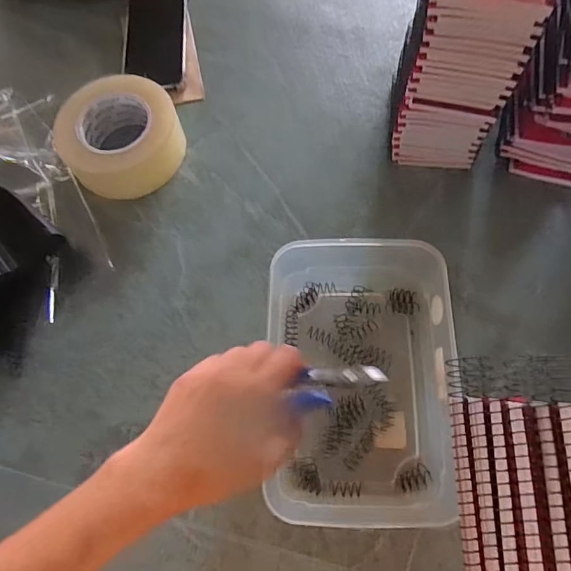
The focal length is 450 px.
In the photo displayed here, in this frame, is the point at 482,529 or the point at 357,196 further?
the point at 357,196

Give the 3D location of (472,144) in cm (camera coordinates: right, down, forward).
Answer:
(19.8, -14.9, 47.7)

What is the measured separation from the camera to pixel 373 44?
60.4 cm

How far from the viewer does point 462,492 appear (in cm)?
26.1

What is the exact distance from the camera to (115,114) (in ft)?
1.799

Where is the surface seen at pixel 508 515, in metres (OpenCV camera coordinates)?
(0.120, 0.123, 0.237)

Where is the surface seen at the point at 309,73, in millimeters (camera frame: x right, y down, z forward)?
(31, -276, 594)

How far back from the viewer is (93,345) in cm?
46.4

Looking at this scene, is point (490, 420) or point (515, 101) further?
point (515, 101)

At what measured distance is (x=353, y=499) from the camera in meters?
0.385

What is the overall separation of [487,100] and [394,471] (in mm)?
346

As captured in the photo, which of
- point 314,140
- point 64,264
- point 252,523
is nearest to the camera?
point 252,523

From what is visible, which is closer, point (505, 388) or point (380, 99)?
point (505, 388)

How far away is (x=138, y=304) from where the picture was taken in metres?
0.479

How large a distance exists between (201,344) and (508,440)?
296 mm

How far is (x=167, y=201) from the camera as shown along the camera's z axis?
1.715 feet

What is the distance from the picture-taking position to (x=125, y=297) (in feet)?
1.581

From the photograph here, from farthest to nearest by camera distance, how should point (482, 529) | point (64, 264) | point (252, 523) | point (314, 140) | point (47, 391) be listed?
point (314, 140) → point (64, 264) → point (47, 391) → point (252, 523) → point (482, 529)

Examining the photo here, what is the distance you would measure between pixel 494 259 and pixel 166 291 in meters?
0.353

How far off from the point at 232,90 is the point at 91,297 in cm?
31.3

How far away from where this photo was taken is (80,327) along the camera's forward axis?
0.471m

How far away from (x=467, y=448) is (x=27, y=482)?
1.292 ft

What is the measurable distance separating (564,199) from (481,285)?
5.67 inches
